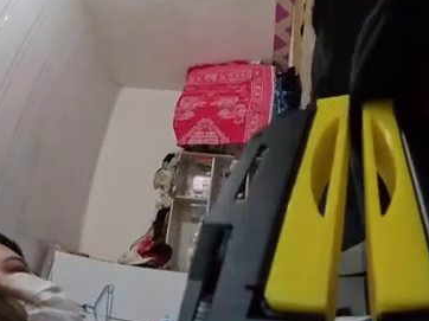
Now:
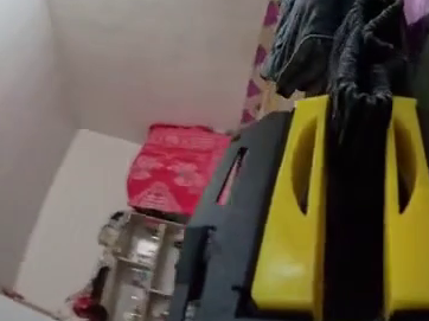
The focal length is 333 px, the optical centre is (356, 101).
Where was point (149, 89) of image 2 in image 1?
[182, 31]
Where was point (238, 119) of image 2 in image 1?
[271, 46]
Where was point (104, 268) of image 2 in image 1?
[163, 209]
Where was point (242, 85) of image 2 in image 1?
[270, 10]
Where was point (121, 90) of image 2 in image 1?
[154, 39]
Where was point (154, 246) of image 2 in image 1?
[208, 180]
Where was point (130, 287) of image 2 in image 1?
[190, 223]
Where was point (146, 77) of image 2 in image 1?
[176, 20]
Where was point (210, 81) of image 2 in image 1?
[238, 11]
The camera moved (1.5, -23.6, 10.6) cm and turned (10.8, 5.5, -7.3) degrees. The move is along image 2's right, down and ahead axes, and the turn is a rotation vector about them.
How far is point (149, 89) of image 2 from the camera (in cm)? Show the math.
Match in image 1: (182, 31)
Lens distortion: too large to triangulate
Estimated depth ~ 272.0 cm
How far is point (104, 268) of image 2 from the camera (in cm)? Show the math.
Match in image 1: (163, 209)
Lens distortion: too large to triangulate
Estimated depth ~ 236.0 cm
